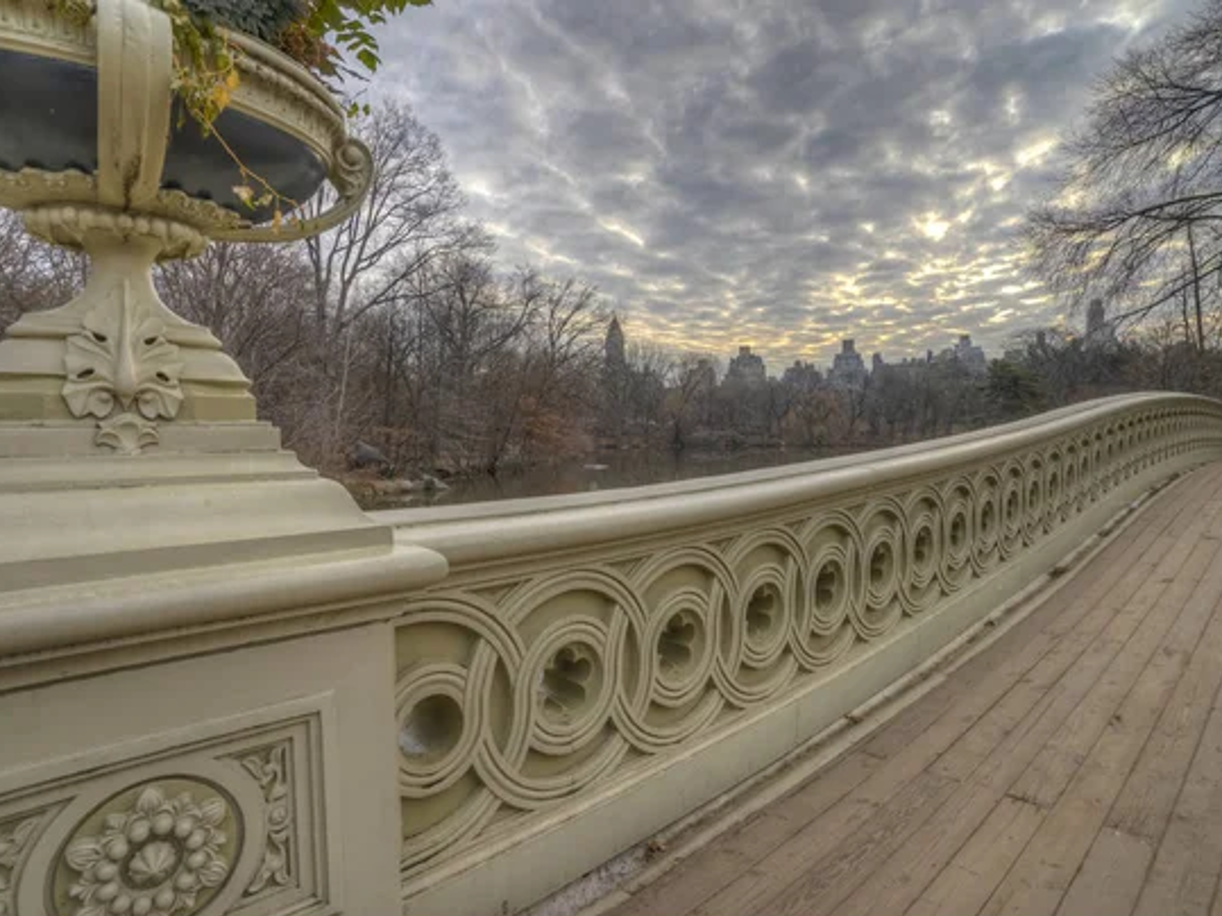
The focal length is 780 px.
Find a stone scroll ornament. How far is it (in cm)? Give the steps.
Location: (123, 375)
Opposite edges: (114, 295), (132, 454)
Apparent size = √((132 − 114)² + (454 − 295)²) = 160 px
Physical size ≈ 26.0 cm
Distance from the camera = focal length × physical size / apparent size = 780 × 26.0 / 160 = 126.8 cm
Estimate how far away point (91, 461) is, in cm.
120.7
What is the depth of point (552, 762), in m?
1.621
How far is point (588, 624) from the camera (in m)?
1.636
